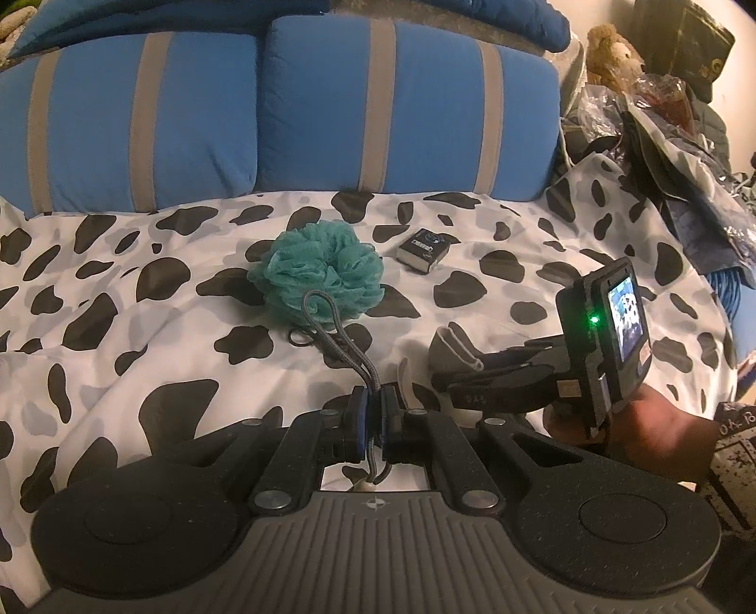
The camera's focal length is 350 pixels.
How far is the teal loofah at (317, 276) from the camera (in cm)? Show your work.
Physical size ~ 11.2 cm
Opposite edges: (271, 309), (365, 243)
Size in pixels = sqrt((365 - 271)**2 + (309 - 243)**2) = 115 px
Distance = focal length * physical size / size in pixels = 350 * 11.2 / 115 = 34.1 cm
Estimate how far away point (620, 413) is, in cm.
18.4
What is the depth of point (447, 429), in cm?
9.3
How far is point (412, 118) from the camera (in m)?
0.527
